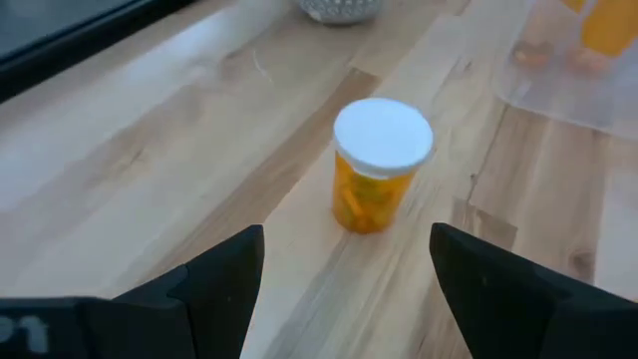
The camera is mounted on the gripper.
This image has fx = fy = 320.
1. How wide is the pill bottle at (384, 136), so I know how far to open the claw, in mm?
39 millimeters
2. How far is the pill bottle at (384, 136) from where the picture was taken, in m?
0.156 meters
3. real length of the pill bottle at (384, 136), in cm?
7.7 centimeters
